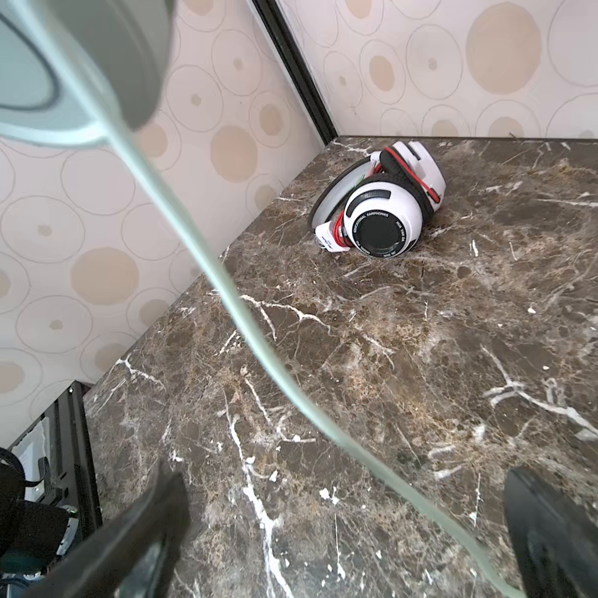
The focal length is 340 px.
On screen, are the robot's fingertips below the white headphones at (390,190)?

Yep.

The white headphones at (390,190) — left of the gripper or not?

Nope

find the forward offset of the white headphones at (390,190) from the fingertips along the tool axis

Roughly 330 millimeters ahead of the tips.

